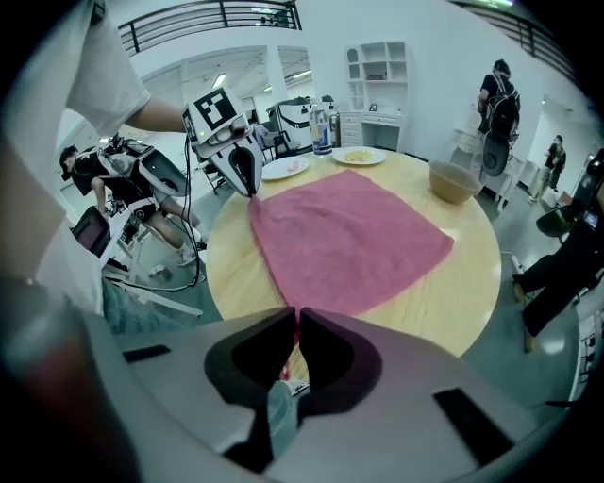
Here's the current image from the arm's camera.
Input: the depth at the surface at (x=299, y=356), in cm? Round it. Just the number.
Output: 12
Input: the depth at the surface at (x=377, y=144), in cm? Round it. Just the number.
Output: 222
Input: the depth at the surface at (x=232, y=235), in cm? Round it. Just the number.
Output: 25
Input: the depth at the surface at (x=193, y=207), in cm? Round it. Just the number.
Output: 221
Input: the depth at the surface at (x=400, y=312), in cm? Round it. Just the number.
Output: 12
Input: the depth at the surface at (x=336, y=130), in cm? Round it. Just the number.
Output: 218
